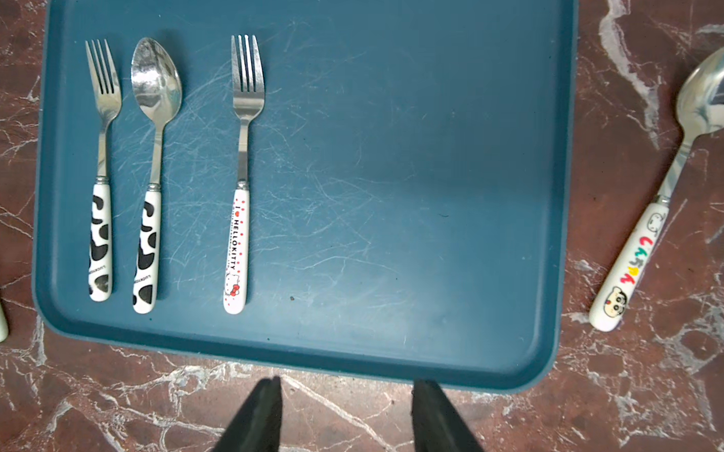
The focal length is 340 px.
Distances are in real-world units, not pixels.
distance the point at (x=527, y=71) to the point at (x=529, y=60)	7mm
camera depth of the point at (x=429, y=140)	234mm
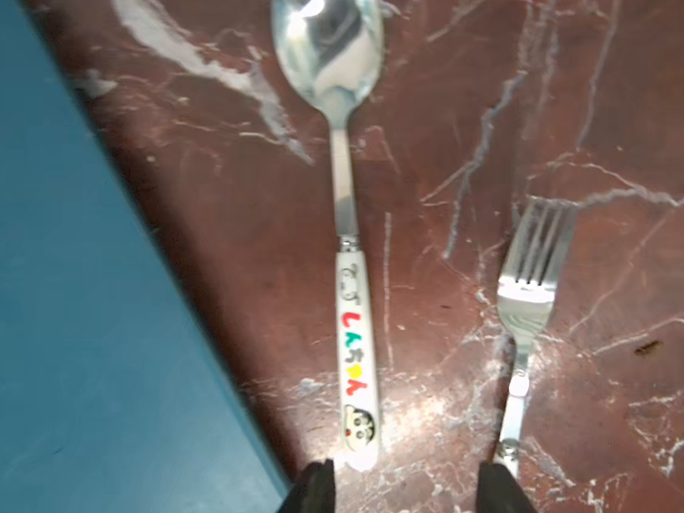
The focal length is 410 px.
distance the point at (x=667, y=86) to the point at (x=620, y=160)	32mm
camera depth of the point at (x=208, y=439)	174mm
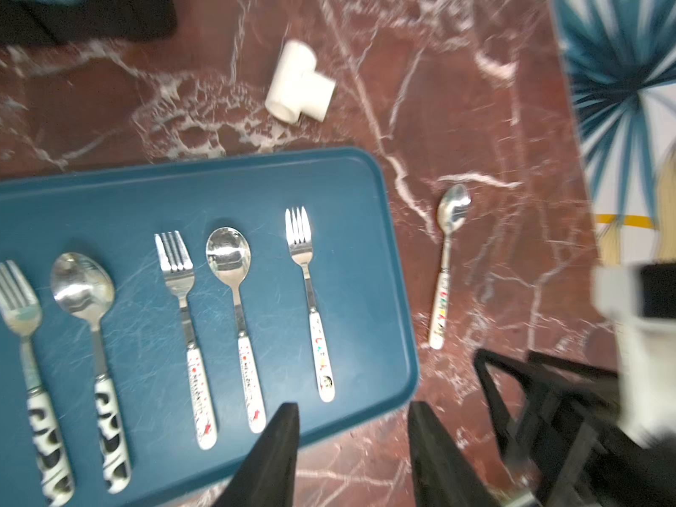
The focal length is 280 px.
distance the point at (x=260, y=69) to the point at (x=549, y=399)	363mm
camera depth of the point at (x=212, y=373)	269mm
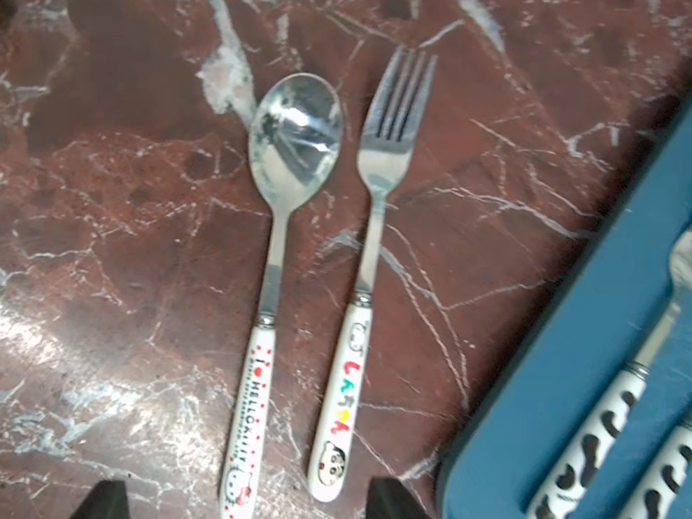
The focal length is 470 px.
distance the point at (x=669, y=331) to the point at (x=644, y=396)	32mm
camera depth of the point at (x=406, y=185)	215mm
